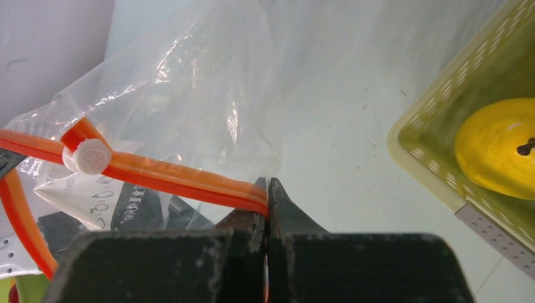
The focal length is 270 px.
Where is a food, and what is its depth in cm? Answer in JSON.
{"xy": [494, 139], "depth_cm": 16.4}
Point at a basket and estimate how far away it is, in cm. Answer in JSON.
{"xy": [487, 76], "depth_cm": 22.4}
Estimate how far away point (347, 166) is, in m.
0.290
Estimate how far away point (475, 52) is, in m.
0.171
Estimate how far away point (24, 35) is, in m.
0.470
